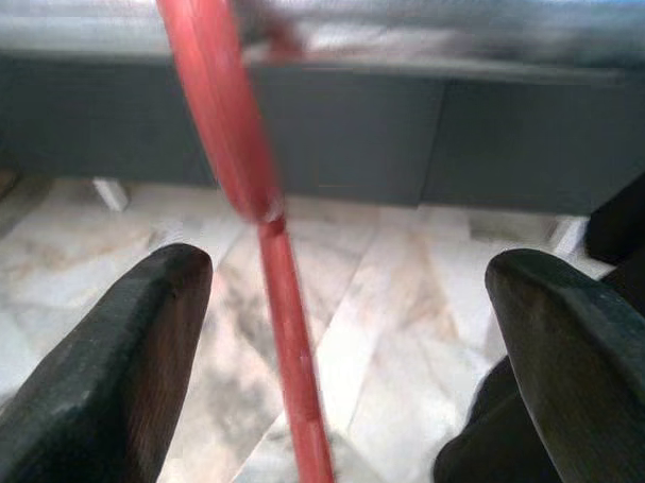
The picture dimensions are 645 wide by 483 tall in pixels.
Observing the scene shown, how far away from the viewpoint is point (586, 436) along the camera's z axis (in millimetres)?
68

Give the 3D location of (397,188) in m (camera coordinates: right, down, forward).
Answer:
(0.141, -0.101, 0.806)

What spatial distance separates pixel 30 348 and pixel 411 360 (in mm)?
798

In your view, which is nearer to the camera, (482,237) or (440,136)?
(440,136)

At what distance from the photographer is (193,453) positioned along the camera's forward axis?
772mm

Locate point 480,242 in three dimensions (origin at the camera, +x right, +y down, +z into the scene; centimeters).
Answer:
(37.4, 0.2, 101.4)

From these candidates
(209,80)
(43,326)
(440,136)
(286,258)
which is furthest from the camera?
(43,326)

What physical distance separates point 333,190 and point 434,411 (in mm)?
458

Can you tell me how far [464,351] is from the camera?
866mm

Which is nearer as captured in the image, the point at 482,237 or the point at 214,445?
the point at 214,445

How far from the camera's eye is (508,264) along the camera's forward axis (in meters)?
0.092

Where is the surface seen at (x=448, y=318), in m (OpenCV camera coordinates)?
(0.267, 0.163, 0.908)

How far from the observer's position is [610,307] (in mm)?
70

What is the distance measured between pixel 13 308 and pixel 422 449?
36.44 inches

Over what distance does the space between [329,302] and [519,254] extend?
855mm

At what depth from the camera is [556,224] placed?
40.14 inches

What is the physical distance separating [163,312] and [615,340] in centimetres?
7.1

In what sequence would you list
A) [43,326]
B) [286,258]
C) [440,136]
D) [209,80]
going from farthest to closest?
[43,326] > [440,136] > [286,258] > [209,80]

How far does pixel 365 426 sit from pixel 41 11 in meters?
0.816

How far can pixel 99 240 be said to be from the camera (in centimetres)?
107.0

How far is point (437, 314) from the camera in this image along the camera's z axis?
2.997ft

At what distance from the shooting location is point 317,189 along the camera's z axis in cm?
83.6

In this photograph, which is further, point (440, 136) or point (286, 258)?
point (440, 136)
